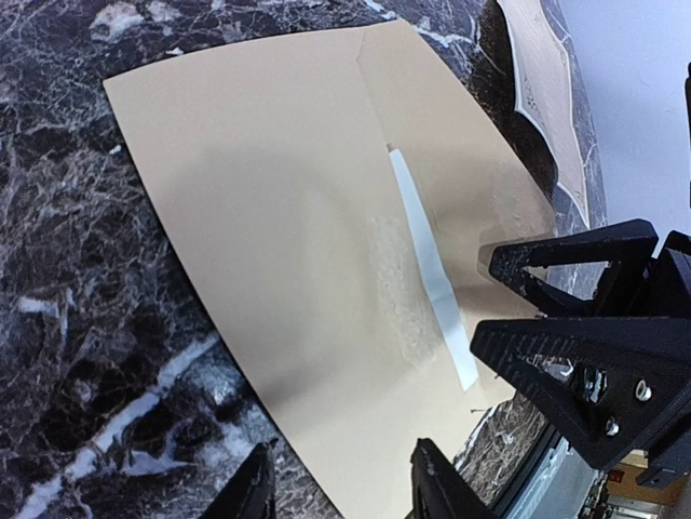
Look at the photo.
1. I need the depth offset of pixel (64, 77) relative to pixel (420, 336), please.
-8.8 cm
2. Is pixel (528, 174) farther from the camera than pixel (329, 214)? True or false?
True
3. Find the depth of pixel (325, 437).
12.7 cm
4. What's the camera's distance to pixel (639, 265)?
12.6 cm
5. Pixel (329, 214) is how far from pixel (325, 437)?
8.1 cm
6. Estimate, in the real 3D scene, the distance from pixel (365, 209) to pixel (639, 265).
12.6 cm
